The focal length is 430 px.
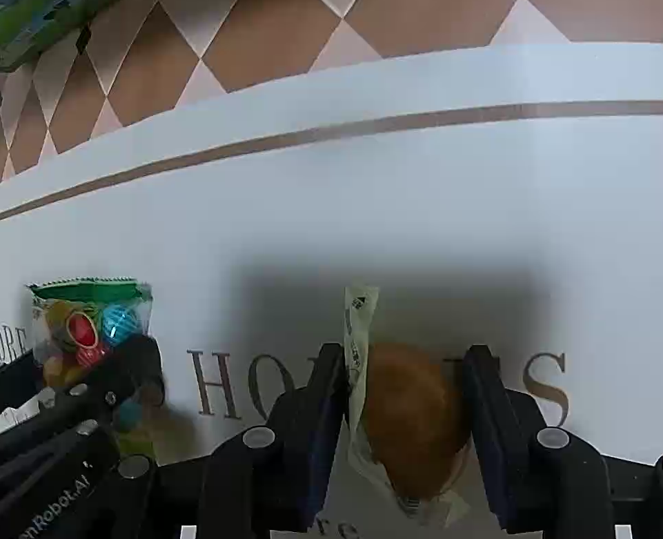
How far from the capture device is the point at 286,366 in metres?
0.140

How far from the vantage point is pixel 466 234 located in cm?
11.1

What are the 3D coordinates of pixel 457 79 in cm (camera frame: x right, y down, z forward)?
(3.3, -5.2, 10.5)

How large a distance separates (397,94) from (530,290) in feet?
0.218

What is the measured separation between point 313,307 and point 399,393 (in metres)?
0.044

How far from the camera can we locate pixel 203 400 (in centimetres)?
15.6

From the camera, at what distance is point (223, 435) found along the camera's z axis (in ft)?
0.510

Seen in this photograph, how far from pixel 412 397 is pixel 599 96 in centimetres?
9.4

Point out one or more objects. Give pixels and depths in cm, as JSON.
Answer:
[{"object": "wrapped brown bun", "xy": [414, 422], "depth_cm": 9.4}]

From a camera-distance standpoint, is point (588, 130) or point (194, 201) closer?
point (588, 130)

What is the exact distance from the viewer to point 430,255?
0.116m

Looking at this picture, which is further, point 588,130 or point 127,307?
point 127,307

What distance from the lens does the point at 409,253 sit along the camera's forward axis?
0.118 meters

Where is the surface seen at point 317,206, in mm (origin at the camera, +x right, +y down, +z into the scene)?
(-4, -18, 126)

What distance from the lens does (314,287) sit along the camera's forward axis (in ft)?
0.429

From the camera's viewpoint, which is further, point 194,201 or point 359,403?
point 194,201

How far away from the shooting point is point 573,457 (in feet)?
0.198

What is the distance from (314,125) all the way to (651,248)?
0.104m
